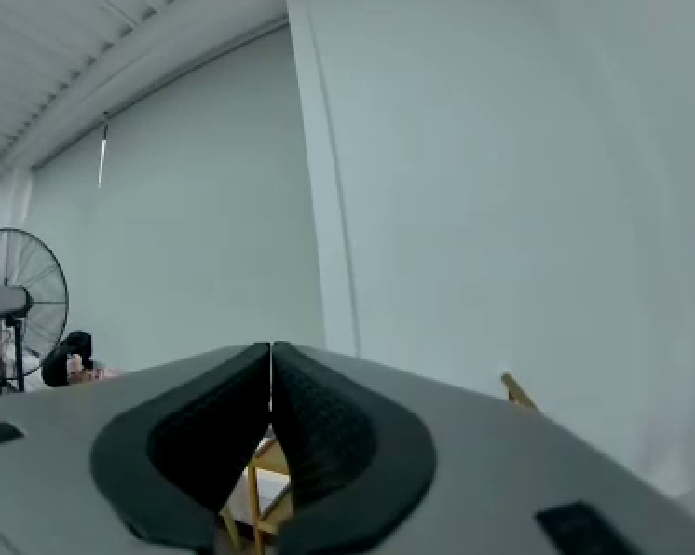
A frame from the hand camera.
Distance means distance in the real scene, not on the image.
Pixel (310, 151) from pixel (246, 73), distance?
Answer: 29.8 inches
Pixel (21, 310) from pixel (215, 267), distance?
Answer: 41.8 inches
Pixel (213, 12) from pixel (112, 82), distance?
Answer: 37.4 inches
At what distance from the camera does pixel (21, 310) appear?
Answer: 33.2 inches
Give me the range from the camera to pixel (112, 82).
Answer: 46.9 inches
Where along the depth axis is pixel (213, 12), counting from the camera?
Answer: 38.6 inches
